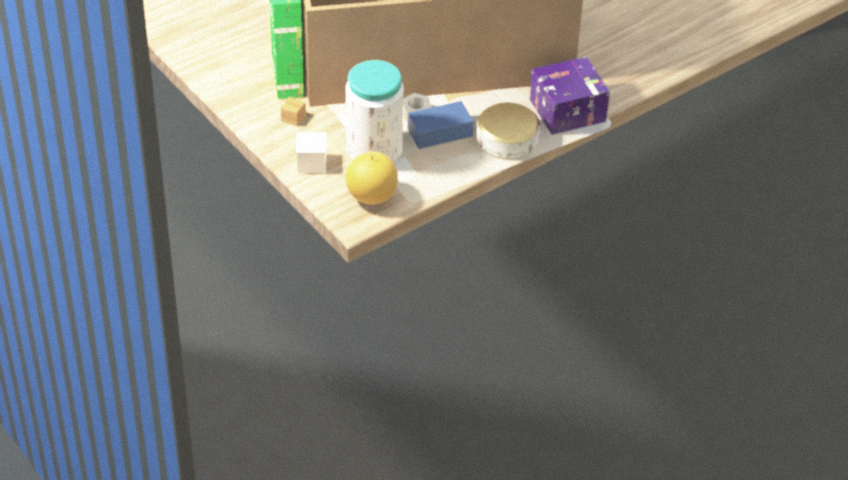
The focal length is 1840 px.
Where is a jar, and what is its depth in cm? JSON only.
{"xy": [374, 110], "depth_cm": 240.9}
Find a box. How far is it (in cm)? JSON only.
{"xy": [569, 95], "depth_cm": 251.4}
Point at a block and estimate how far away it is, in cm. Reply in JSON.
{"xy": [293, 111], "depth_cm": 252.7}
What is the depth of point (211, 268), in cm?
350.5
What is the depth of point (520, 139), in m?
2.484
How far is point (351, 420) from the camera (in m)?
3.251
